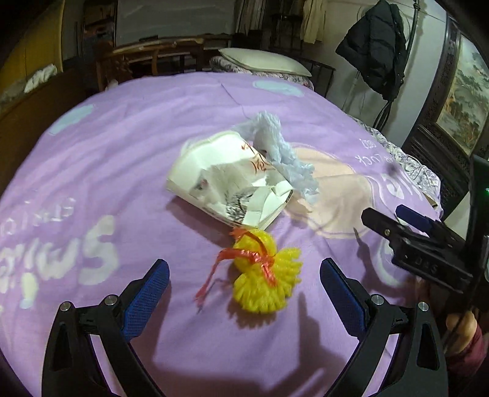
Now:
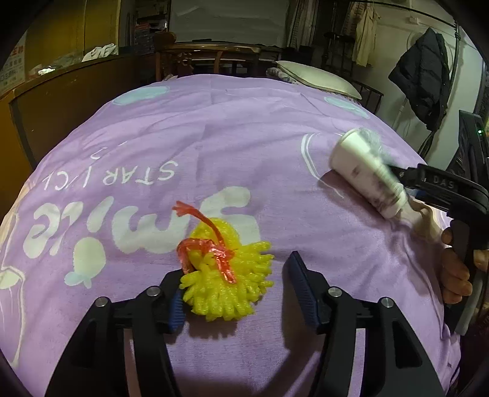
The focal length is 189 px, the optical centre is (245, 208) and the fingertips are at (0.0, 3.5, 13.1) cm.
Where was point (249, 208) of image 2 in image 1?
[114, 235]
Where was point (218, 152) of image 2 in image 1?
[103, 180]
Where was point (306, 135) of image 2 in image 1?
[189, 139]
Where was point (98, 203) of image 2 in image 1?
[31, 244]
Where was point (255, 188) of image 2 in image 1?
[120, 214]
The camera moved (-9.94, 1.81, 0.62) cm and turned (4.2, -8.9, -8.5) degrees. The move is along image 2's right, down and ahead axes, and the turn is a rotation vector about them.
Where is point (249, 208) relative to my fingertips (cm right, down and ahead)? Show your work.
Match in image 1: (114, 235)
Lens distortion: too large to triangulate
Estimated depth: about 14.2 cm
Right of the camera = (x - centre x) * depth / focal length = (249 - 245) * 14.2 / 189 = 0.3 cm
Down from the camera = (y - centre y) * depth / focal length = (208 - 208) * 14.2 / 189 = 0.0 cm
From the fingertips = (right, down, depth) - fingertips = (0.3, 0.0, 14.2) - (0.0, 3.5, 13.1) = (0.3, -3.5, 1.1) cm
If I closed now, would that point be between the fingertips? no
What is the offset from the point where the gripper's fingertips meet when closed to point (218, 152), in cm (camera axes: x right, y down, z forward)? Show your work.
Match in image 1: (103, 180)
Lens distortion: too large to triangulate
Estimated depth: about 18.7 cm
Right of the camera: about -2.8 cm
Down from the camera: about -5.7 cm
From the fingertips = (right, down, depth) - fingertips = (-2.8, -5.7, 18.7) - (0.0, 3.5, 13.1) = (-2.8, -9.2, 5.6) cm
If I closed now, would that point be between the fingertips? no
